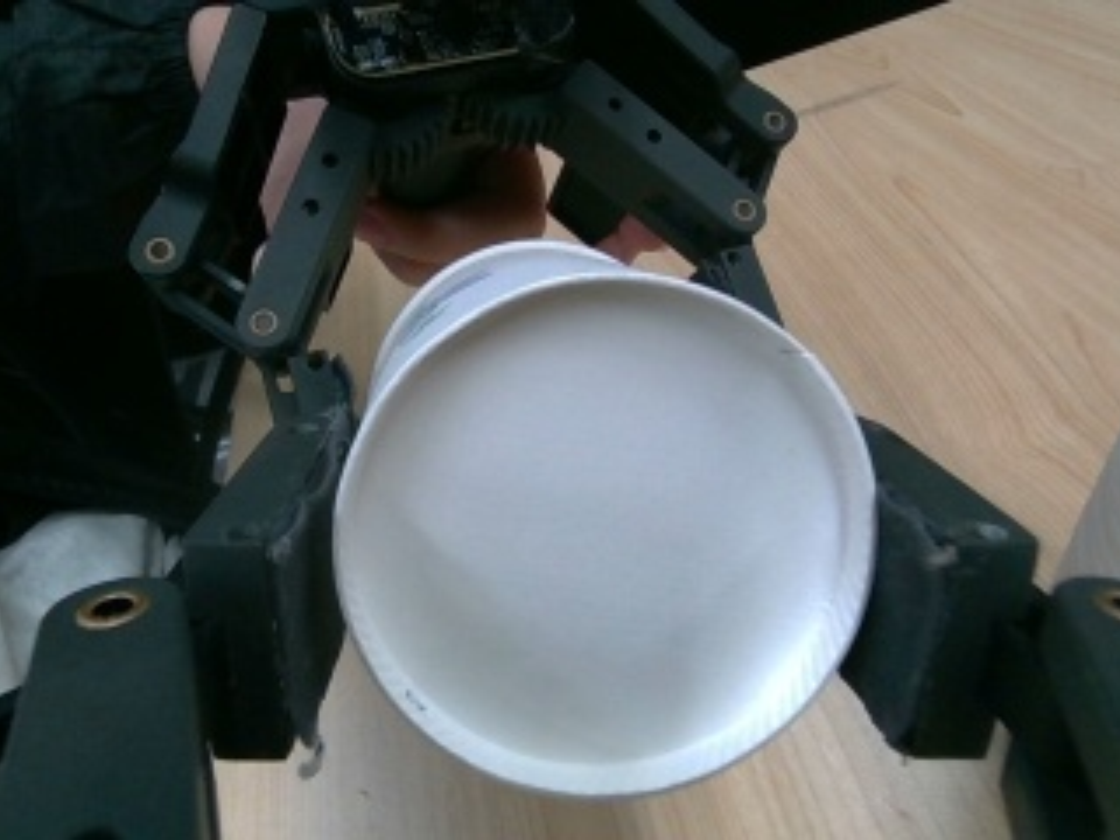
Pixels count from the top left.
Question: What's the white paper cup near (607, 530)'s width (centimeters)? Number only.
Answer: 5.4

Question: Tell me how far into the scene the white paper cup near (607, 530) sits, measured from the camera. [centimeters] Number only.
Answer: 7.8

